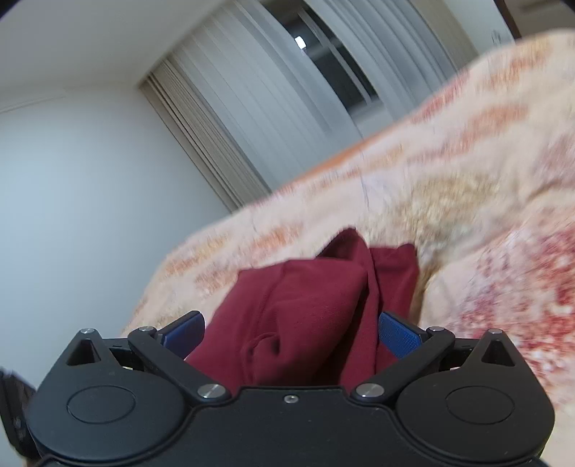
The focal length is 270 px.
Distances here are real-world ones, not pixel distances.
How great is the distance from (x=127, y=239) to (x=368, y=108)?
251.5cm

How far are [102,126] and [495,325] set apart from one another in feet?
9.204

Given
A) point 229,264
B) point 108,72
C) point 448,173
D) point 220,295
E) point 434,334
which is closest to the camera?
point 434,334

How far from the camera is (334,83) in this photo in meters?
2.935

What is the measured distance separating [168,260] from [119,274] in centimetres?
105.6

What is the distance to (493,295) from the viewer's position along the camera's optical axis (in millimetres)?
162

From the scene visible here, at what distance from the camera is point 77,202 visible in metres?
1.527

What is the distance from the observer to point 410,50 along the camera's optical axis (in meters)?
1.968

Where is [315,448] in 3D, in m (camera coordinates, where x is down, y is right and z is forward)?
(0.039, 0.005, 0.038)

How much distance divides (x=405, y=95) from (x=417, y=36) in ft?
2.212

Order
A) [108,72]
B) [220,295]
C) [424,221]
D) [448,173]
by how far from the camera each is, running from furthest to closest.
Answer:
[108,72]
[220,295]
[448,173]
[424,221]

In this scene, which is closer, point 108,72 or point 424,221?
point 424,221

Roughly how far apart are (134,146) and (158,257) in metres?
1.150

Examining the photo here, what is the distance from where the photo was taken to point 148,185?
7.255 ft

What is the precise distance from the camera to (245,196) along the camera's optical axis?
3015 mm

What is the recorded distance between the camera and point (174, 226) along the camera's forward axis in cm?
229.0

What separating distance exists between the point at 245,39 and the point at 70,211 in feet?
7.436

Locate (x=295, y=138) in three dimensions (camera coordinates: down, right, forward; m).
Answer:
(-0.973, 0.077, 2.659)

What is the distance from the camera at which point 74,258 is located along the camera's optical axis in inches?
53.81

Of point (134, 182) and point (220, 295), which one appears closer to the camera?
point (220, 295)

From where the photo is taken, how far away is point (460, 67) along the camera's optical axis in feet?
6.116

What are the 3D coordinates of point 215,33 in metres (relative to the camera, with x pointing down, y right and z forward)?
(-2.147, -0.768, 2.225)

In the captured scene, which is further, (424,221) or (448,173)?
(448,173)
